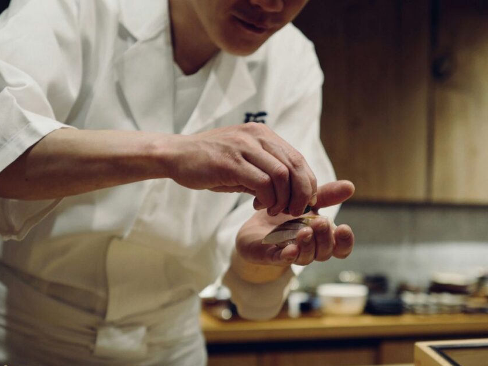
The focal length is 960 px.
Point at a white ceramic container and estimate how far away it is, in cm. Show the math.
Location: (342, 298)
Edge pixels: (318, 297), (367, 299)
Apparent size = sqrt((367 - 318)^2 + (299 - 297)^2) = 49 px
True size: about 12.2 cm
Distance from the camera = focal length * true size / apparent size = 960 * 12.2 / 49 = 239.0 cm
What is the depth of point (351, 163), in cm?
266.0
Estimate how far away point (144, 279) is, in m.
1.392
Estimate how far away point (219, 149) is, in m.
1.041
